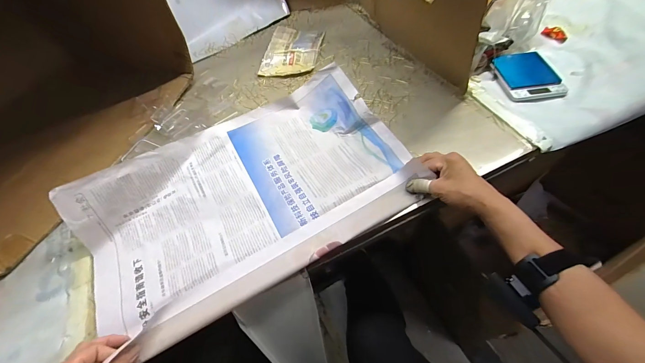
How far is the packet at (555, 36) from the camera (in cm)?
65.2
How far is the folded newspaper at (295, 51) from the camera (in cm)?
72.5
